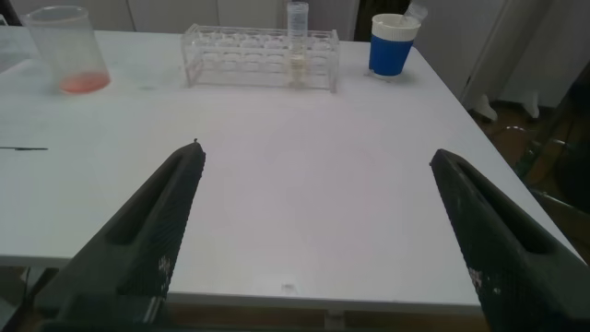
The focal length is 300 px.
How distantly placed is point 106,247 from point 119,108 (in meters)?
0.42

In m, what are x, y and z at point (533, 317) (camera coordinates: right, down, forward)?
(0.055, 0.034, 0.068)

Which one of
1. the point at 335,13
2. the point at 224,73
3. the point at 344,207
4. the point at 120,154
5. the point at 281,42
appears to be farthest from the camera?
the point at 335,13

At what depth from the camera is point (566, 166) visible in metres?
1.23

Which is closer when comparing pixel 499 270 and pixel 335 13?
pixel 499 270

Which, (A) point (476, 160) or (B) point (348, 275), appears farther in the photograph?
(A) point (476, 160)

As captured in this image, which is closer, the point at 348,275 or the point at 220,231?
the point at 348,275

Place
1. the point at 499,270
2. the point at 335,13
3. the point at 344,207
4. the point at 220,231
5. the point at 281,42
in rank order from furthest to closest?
the point at 335,13, the point at 281,42, the point at 344,207, the point at 220,231, the point at 499,270

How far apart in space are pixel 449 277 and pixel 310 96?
318 millimetres

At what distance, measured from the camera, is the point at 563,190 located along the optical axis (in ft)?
4.02

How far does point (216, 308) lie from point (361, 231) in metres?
0.14

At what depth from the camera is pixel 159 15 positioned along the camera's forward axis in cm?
131.7

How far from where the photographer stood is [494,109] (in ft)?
5.74

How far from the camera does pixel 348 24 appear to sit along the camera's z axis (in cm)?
117.7

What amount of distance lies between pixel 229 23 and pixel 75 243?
1227 millimetres

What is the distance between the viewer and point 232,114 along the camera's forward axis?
0.42m

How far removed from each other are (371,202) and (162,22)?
1409 millimetres

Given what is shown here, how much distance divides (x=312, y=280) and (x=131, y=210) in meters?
0.19

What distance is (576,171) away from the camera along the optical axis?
1.20 m

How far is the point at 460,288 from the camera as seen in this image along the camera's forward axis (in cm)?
24.1

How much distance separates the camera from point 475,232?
0.298 feet

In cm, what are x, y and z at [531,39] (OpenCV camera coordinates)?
(127.8, -69.7, 158.6)

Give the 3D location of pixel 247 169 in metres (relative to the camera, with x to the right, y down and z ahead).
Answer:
(-0.051, 0.000, 0.339)
